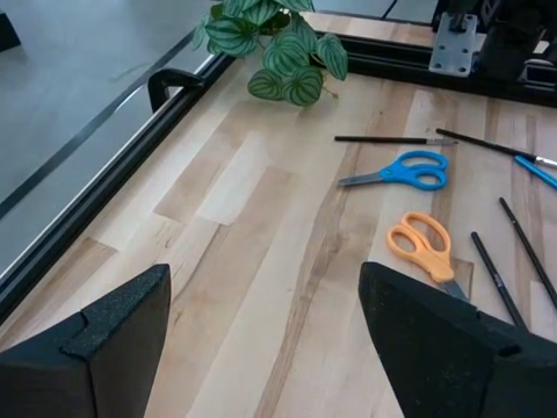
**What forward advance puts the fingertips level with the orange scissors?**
8.0 inches

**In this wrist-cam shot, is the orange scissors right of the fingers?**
Yep

